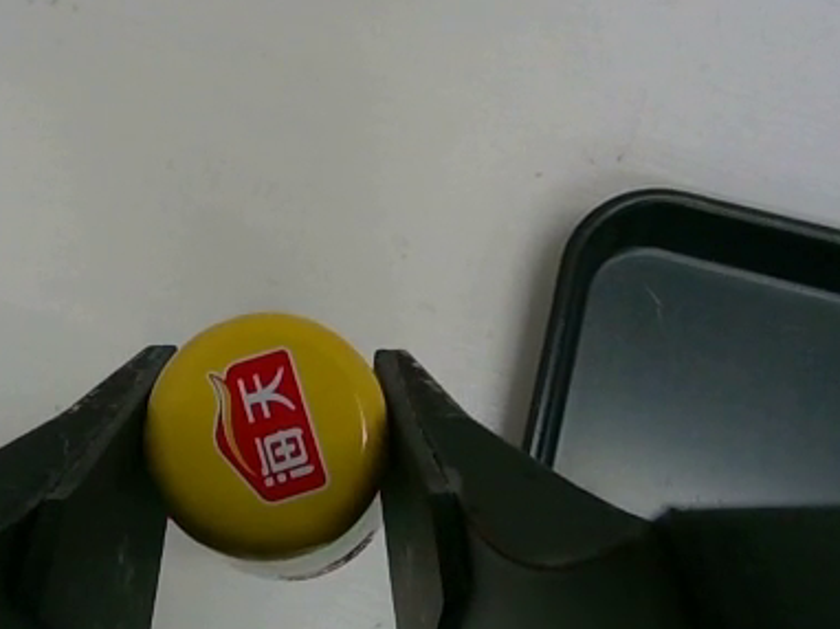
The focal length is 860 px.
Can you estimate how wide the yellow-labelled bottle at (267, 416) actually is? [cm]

3.2

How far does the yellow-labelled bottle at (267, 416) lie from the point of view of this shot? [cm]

11.4

